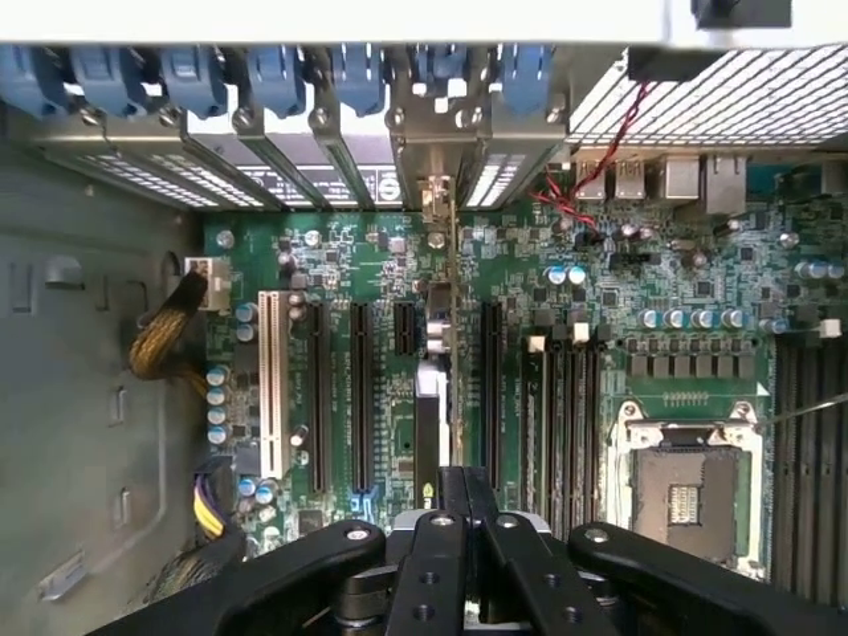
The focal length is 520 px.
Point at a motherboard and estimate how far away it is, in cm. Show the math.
Location: (607, 376)
Edge pixels: (210, 384), (775, 384)
Size in the image = 775 - 210 = 565 px
Actual size ≈ 27.1 cm
Depth = focal length · actual size / size in the image = 520 · 27.1 / 565 = 24.9 cm
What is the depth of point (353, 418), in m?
0.248
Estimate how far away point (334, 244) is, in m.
0.248
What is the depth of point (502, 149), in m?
0.146
